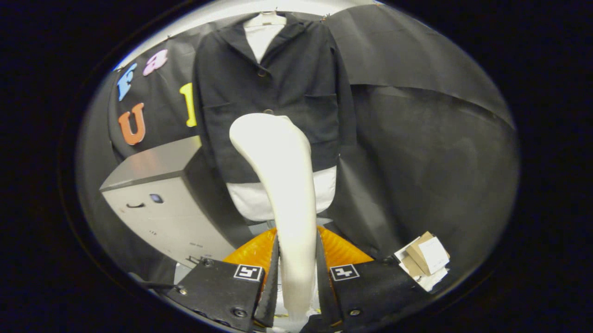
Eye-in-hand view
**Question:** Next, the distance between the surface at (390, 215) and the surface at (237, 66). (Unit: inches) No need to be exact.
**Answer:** About 37 in

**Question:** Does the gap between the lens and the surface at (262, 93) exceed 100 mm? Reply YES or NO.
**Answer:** YES

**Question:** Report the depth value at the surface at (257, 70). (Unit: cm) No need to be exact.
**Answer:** About 26 cm

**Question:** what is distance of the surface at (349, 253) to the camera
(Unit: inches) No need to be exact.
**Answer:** About 3 in

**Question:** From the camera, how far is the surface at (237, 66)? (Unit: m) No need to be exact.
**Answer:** About 0.24 m

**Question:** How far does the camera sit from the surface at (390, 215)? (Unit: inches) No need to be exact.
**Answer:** About 26 in

